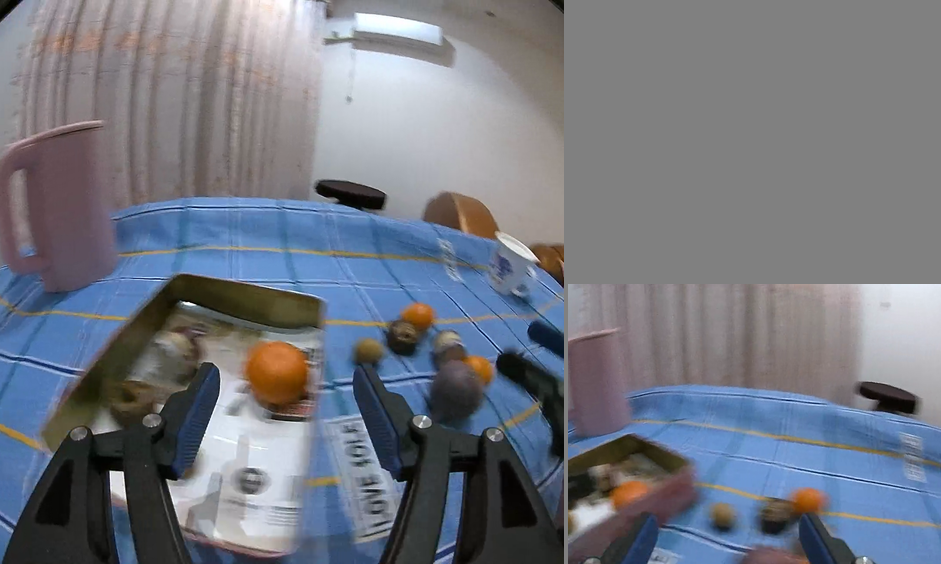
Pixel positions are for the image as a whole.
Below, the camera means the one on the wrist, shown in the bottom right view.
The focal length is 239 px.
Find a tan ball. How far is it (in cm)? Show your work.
Position in the image: (722, 515)
Opposite edges: (723, 503), (723, 531)
Size in the image = 531 − 503 = 28 px
Physical size ≈ 2.8 cm
Distance = focal length × physical size ÷ size in the image = 239 × 2.8 ÷ 28 = 23.9 cm
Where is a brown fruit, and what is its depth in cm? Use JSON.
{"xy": [775, 515], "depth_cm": 22.1}
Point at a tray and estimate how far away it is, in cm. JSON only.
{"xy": [656, 503], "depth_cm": 22.0}
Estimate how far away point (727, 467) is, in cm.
33.0
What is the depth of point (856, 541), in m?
0.200
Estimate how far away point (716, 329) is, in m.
1.188
